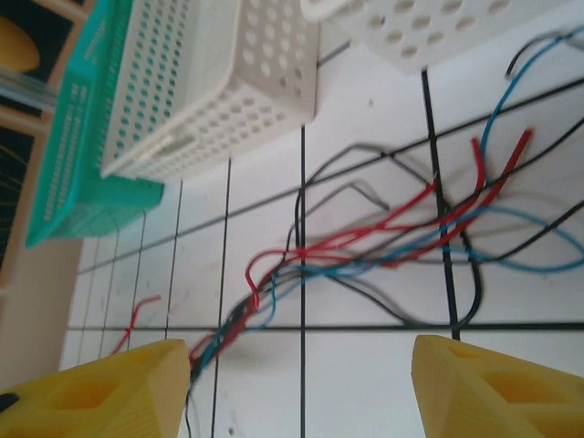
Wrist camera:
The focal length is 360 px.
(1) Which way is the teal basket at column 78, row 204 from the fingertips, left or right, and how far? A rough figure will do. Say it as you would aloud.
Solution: two hundred twenty-five millimetres left
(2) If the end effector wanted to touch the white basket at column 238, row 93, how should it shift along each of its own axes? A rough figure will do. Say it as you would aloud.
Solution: thirty-seven millimetres left, forty-four millimetres up and one hundred seventy-three millimetres forward
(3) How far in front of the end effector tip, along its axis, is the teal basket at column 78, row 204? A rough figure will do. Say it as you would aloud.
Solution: two hundred seventy-two millimetres
